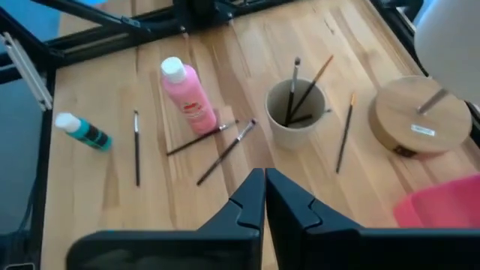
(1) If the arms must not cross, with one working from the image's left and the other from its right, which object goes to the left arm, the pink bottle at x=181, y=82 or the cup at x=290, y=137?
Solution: The pink bottle
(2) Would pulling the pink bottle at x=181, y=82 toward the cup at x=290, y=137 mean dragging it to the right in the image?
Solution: Yes
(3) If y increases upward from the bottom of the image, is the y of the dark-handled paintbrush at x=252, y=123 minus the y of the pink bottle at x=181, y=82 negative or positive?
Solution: Negative
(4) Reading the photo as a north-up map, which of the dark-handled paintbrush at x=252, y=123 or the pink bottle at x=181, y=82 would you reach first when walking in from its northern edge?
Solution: The pink bottle
